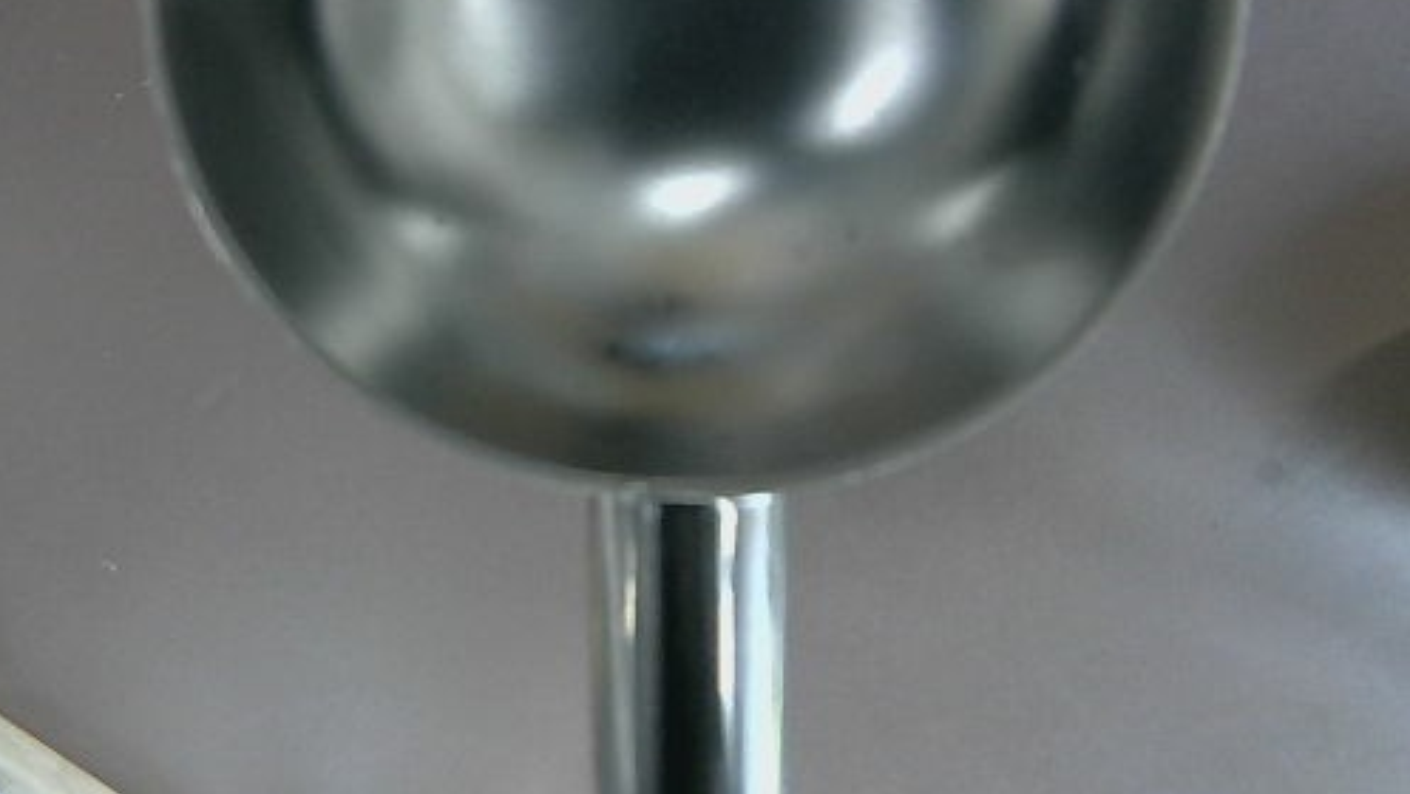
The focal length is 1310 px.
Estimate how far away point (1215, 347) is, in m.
0.39
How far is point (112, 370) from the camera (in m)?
0.39
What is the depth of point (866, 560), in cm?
44.3
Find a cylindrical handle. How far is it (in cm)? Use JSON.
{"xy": [685, 571], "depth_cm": 11.5}
